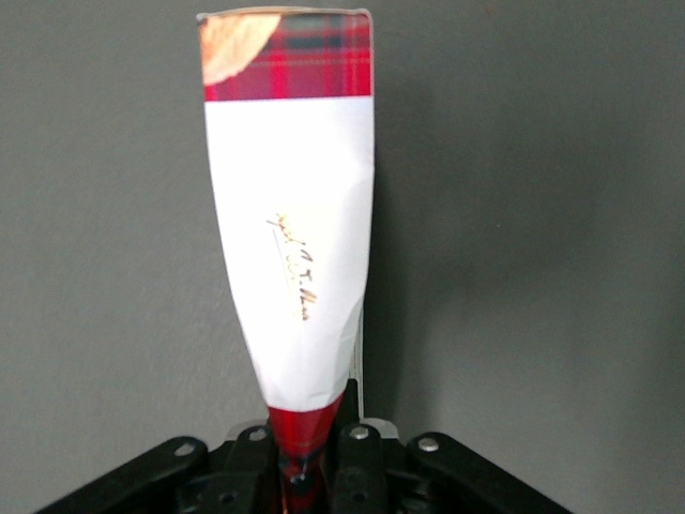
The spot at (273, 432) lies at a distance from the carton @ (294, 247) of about 5 centimetres.
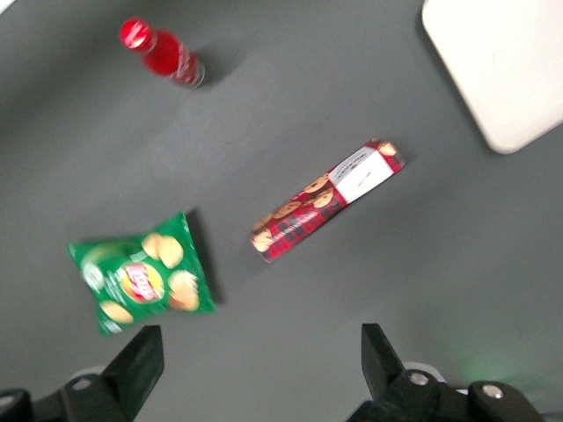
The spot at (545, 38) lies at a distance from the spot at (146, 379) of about 66 centimetres.
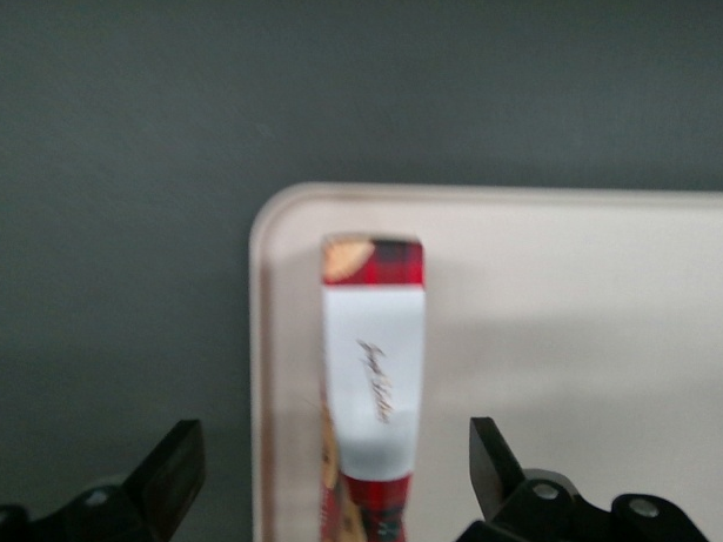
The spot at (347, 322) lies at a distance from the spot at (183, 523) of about 14 centimetres.
